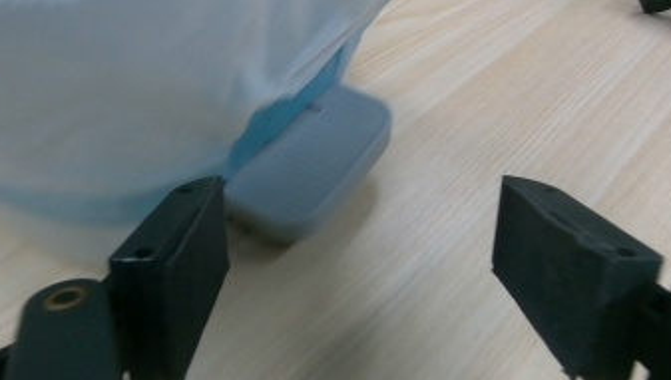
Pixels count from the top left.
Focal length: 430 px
[request] Tell me the distance from the viewpoint to the spot at pixel 289,297. I need it in centimeters. No need to be exact. Digits only.
[reply] 16
[request] What's the spatial distance between the spot at pixel 504,327 and the pedal at pixel 313,164? I need it in centimeters. No need to be exact. Digits only.
[reply] 9
[request] Depth reading at the spot at pixel 658,38? I need it in centimeters. No need to be exact. Digits only.
[reply] 26
[request] Measure how far the spot at pixel 478,335 and the spot at pixel 289,297 are from each other. I need it in centimeters. No need to be exact. Digits only.
[reply] 7
[request] Looking at this photo, what's the depth of the spot at pixel 504,327? I need it in centimeters. No need to be exact. Digits only.
[reply] 15
[request] distance camera the pedal at pixel 313,164
I need it in centimeters. No need to be exact. Digits only.
[reply] 16
[request] So how far away from us is the spot at pixel 22,293 in this picture? I need it in centimeters. No need to be exact. Digits only.
[reply] 16
[request] What's the depth to the spot at pixel 478,335? I need it in centimeters. No need to be exact. Digits only.
[reply] 15
